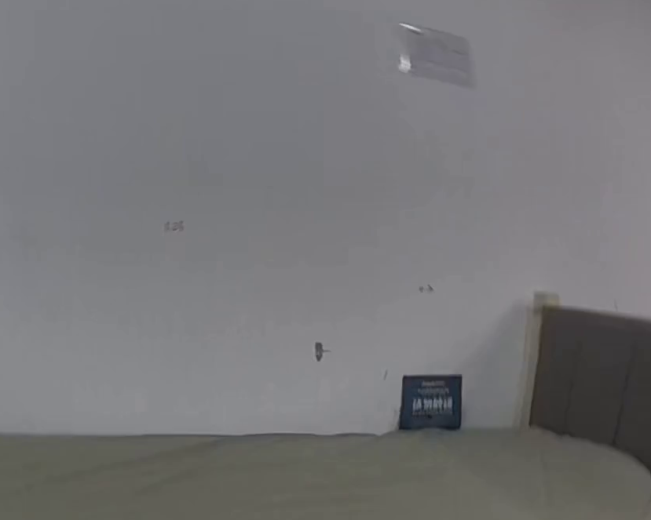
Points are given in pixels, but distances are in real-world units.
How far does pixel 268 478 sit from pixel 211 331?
0.388 meters

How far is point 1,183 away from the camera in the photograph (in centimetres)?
86.3

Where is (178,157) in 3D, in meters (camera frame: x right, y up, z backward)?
(-0.320, 0.244, -0.976)

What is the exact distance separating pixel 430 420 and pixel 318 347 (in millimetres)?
363

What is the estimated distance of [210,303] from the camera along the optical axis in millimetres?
974

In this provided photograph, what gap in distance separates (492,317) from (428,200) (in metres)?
0.343

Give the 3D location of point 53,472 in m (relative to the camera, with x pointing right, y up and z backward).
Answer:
(-0.456, -0.355, -0.596)

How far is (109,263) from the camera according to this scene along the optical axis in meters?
0.920

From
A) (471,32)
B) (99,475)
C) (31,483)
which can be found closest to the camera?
(31,483)

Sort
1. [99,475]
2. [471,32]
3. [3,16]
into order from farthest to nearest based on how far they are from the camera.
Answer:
[471,32]
[3,16]
[99,475]

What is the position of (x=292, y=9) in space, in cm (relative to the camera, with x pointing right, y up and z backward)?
(-4.4, 65.1, -106.6)

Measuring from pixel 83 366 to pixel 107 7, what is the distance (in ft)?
3.003

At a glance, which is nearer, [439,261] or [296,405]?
[296,405]

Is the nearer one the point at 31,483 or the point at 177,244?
the point at 31,483

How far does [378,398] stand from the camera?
3.490 feet

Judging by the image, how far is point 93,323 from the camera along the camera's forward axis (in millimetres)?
901

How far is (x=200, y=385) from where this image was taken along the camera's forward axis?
0.955 m

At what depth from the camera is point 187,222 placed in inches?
38.25

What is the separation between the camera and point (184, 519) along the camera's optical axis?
51.7cm

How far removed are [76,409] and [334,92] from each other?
0.985 m

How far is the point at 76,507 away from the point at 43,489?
0.290 ft

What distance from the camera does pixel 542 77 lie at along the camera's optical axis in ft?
4.090

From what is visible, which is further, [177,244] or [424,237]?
[424,237]
